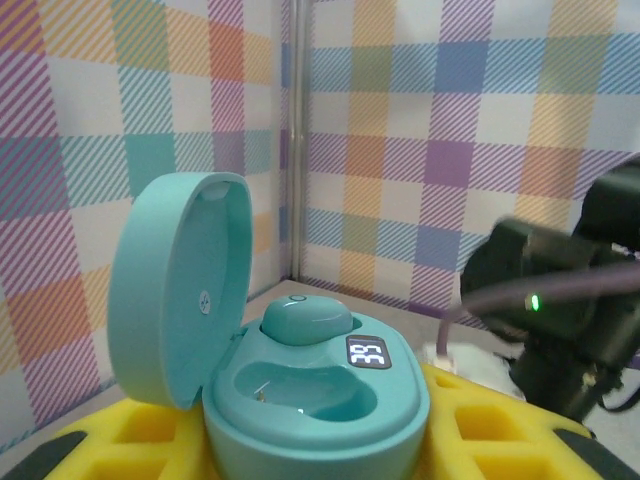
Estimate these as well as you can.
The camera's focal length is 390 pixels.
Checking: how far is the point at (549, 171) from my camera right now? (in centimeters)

69.6cm or so.

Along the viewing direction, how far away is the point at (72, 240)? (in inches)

Somewhere near 19.6in.

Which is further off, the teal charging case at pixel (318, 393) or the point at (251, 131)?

The point at (251, 131) is further.

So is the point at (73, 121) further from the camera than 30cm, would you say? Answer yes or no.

Yes

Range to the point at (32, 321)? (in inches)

Close to 18.5in.

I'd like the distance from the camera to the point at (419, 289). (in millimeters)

Maybe 869mm.

